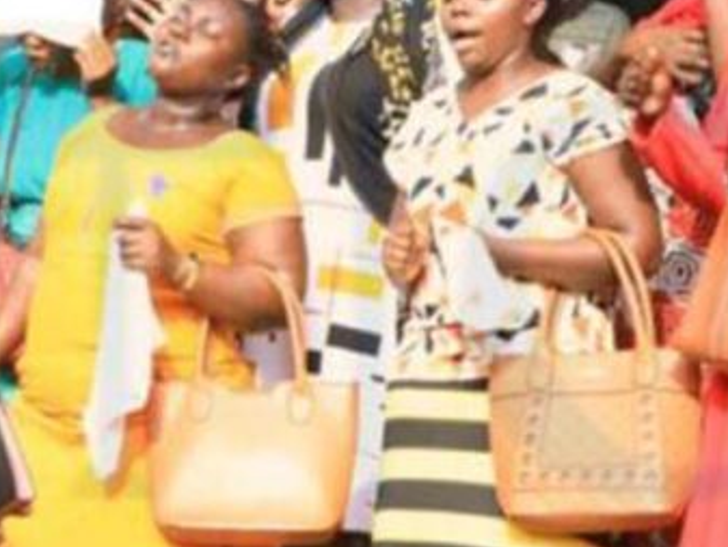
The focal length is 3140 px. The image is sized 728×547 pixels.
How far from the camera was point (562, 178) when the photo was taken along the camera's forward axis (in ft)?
19.0

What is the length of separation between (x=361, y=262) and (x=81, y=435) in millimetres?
752

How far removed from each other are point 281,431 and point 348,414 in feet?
0.42

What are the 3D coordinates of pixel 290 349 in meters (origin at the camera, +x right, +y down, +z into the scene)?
(-0.14, 0.15, 6.07)

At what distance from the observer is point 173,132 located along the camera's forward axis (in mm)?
6086

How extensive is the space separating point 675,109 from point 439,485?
2.81 feet

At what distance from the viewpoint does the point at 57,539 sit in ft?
19.7

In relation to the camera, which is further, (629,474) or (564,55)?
(564,55)

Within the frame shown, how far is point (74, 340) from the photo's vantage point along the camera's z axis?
19.8ft

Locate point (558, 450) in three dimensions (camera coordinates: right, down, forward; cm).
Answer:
(34, 31, 557)

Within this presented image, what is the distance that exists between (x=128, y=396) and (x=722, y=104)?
48.1 inches

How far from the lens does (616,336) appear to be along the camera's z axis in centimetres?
584

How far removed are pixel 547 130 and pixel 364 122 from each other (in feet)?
2.23

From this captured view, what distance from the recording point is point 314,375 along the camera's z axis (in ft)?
20.9

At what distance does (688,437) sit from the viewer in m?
5.58

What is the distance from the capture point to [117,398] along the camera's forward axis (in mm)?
5876

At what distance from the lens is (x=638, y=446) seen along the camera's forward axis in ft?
18.2

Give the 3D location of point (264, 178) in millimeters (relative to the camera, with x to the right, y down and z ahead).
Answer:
(-190, -182, 6017)

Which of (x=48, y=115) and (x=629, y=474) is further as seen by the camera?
(x=48, y=115)

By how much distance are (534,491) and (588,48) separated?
145cm
